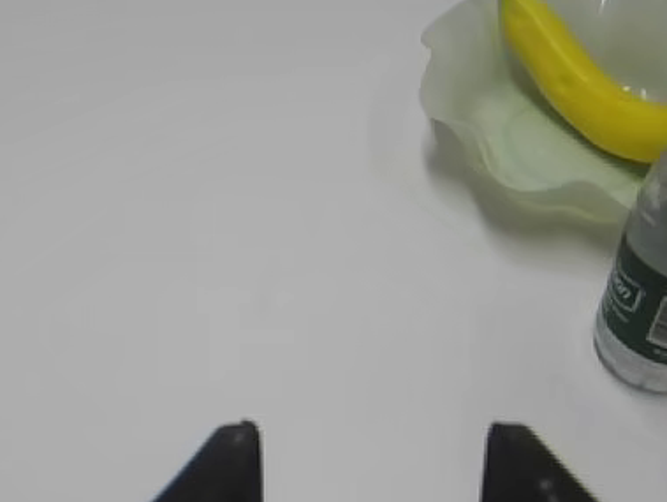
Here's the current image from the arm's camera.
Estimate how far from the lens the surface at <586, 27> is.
The surface at <586, 27> sits about 0.575 m away.
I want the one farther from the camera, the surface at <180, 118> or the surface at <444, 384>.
The farther one is the surface at <180, 118>.
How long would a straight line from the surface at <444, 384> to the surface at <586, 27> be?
Close to 0.287 m.
